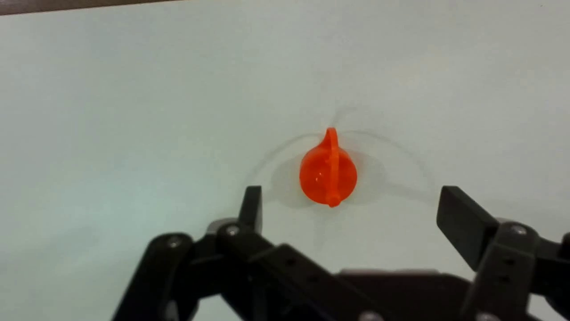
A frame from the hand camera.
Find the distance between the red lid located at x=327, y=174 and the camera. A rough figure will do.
225 mm.
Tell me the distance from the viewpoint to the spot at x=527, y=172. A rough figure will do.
244 mm.
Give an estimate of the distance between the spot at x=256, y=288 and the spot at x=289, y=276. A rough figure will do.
16 mm.
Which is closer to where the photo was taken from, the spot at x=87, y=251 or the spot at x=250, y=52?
The spot at x=250, y=52.
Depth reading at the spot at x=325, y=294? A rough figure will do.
77 mm.
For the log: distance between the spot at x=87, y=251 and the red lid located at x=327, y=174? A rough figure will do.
212 mm.
